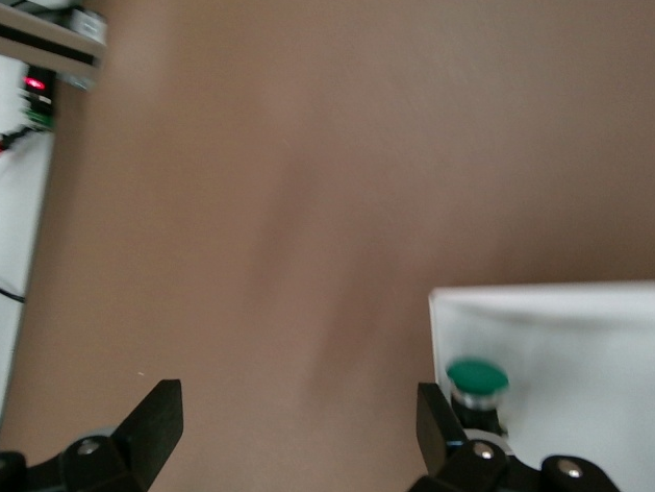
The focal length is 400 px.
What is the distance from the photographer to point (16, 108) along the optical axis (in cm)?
45.9

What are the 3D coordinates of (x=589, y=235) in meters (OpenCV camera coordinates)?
(0.203, -0.009, 0.308)

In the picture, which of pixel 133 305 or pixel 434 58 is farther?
pixel 133 305

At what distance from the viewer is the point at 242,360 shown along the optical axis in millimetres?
426

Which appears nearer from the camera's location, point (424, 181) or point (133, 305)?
point (424, 181)

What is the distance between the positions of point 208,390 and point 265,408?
0.228 ft

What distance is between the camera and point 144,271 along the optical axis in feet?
1.481

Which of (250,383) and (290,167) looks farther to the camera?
(250,383)

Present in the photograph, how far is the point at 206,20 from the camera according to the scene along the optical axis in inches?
15.22

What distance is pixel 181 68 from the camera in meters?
0.403

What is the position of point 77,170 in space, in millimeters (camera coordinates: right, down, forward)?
(-288, -87, 464)

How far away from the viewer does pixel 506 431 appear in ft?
1.036

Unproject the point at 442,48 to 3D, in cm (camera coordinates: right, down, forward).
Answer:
(9.3, -16.0, 32.3)

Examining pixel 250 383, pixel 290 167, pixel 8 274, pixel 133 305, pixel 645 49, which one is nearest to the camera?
pixel 645 49

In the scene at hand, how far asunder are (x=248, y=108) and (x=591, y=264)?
327 millimetres

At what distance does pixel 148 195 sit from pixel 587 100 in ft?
1.366

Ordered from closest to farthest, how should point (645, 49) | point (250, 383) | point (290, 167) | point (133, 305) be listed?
point (645, 49) → point (290, 167) → point (250, 383) → point (133, 305)

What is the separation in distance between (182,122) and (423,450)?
1.252 feet

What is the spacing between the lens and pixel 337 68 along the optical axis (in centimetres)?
35.3

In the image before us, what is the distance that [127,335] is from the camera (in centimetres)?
47.2

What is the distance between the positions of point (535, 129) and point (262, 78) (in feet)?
0.792

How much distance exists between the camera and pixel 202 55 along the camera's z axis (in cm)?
39.3

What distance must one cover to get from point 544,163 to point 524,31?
10.0 centimetres
